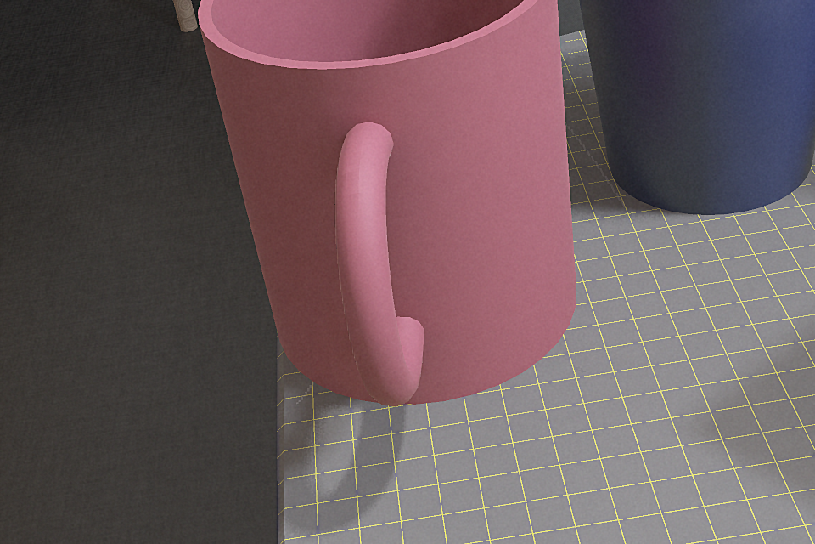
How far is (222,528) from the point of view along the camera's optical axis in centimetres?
113.9

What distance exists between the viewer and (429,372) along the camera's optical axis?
0.30 meters

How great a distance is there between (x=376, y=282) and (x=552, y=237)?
7.1 cm

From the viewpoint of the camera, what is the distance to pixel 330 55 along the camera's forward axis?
0.33 metres

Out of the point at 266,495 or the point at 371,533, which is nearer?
the point at 371,533

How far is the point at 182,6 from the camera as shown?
6.531 feet

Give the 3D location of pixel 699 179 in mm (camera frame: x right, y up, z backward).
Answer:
(80, 25, -341)

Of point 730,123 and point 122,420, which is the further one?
point 122,420

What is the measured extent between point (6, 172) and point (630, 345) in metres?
1.55

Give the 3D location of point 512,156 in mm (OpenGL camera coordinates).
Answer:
(23, 25, -273)

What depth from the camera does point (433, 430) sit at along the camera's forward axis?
295mm

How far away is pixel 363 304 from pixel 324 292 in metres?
0.05

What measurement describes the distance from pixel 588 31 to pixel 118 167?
1427mm

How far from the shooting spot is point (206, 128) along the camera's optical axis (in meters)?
1.75

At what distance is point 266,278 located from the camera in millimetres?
310

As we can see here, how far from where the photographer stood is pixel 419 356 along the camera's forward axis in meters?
0.28

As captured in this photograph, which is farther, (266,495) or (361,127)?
(266,495)
